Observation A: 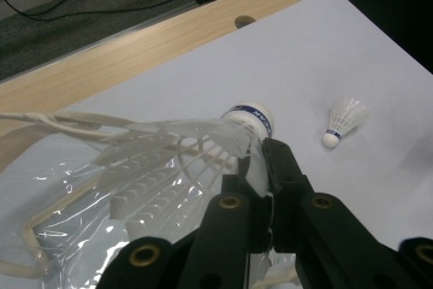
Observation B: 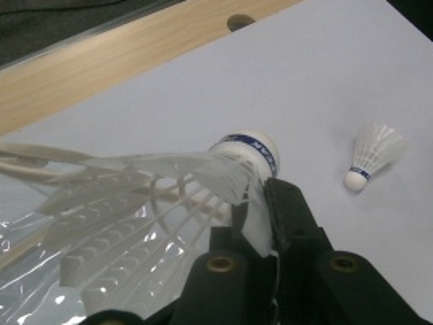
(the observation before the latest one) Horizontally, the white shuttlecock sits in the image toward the right.
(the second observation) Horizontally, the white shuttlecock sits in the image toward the right.
